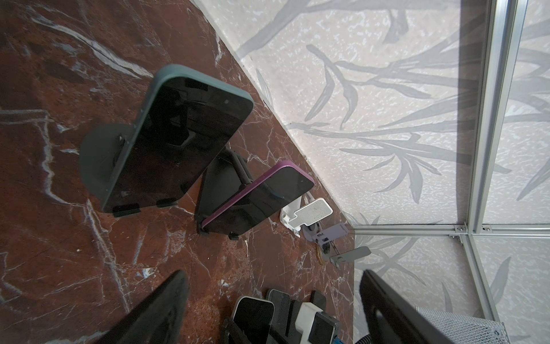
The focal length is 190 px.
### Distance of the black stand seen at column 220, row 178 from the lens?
About 0.307 meters.

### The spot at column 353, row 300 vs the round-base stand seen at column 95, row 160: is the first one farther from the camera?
Yes

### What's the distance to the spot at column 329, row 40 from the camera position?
I'd say 0.360 meters.

